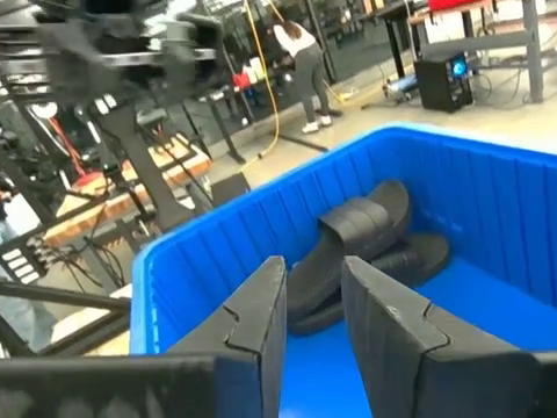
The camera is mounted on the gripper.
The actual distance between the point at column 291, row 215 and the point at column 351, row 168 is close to 11.9 centimetres.
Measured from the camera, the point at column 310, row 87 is 451.2 centimetres away.
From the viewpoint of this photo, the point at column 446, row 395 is 5.5 centimetres away.
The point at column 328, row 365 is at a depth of 49.1 centimetres.
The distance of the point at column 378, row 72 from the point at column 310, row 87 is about 118.6 centimetres.
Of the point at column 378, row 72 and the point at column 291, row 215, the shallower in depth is the point at column 291, row 215.
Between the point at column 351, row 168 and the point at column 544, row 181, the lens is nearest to the point at column 544, row 181.
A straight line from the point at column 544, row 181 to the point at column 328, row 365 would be 32.8 centimetres long.
